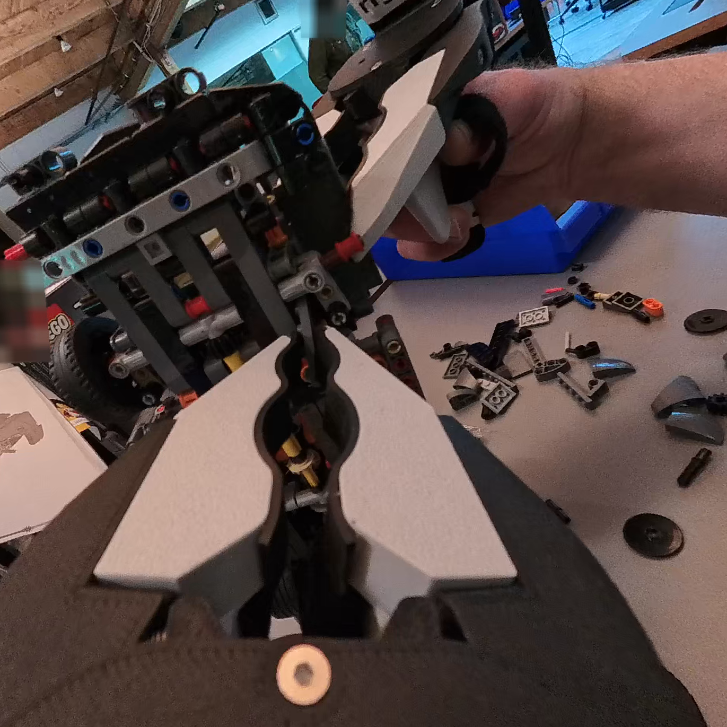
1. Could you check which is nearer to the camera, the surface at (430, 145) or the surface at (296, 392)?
It looks like the surface at (296, 392) is nearer.
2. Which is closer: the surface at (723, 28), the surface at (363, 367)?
The surface at (363, 367), by the look of it.
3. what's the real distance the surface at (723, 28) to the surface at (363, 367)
Somewhere around 171.4 centimetres.
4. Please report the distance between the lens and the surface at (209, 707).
It's about 4.3 centimetres away.
